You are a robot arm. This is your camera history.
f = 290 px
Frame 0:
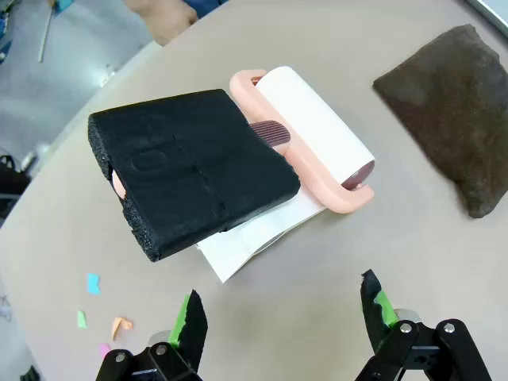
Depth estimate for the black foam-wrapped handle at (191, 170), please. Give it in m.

0.130 m.

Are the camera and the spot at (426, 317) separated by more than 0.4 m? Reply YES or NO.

NO.

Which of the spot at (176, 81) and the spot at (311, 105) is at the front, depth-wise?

The spot at (311, 105).

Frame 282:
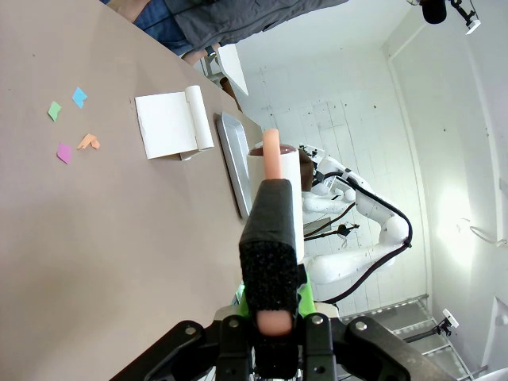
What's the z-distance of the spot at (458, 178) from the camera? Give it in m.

2.465 m.

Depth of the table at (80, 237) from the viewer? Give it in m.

0.254 m.

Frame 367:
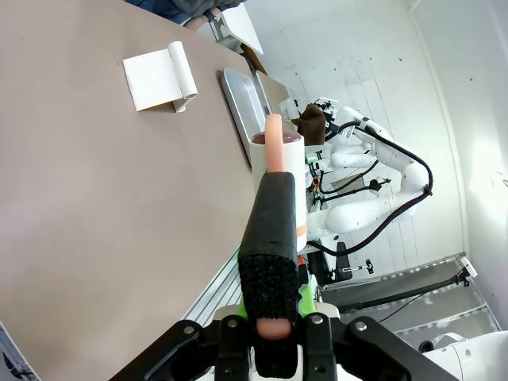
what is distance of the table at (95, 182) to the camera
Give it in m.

0.340 m.

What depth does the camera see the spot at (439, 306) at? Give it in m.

2.833 m.

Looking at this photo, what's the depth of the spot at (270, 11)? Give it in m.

3.203 m.

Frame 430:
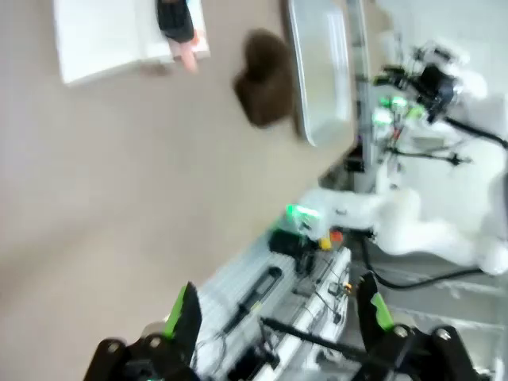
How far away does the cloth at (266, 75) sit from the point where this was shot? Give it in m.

0.418 m.

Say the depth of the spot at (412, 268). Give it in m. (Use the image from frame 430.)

3.396 m.

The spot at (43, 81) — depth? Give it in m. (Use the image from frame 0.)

1.034 m.

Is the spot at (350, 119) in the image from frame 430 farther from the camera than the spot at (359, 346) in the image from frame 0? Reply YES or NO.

YES.

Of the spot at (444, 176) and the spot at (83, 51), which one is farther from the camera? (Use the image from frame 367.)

The spot at (444, 176).

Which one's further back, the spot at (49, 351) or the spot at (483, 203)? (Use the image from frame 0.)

The spot at (49, 351).

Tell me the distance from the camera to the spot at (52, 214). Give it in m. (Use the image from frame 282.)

0.224 m.

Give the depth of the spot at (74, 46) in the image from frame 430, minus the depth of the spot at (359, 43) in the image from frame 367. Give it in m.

-3.118 m.

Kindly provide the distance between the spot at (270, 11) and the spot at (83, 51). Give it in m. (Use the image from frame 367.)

3.602 m.

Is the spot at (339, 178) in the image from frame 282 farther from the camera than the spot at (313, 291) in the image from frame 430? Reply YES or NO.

YES.

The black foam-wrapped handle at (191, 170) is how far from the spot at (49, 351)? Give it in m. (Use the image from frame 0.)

0.351 m.

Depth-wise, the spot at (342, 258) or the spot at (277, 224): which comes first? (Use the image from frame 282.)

The spot at (277, 224).

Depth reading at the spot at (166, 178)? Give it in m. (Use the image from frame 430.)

0.352 m.

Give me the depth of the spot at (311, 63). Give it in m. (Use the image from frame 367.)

3.630 m.

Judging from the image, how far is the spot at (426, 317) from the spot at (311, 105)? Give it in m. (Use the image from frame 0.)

0.204 m.

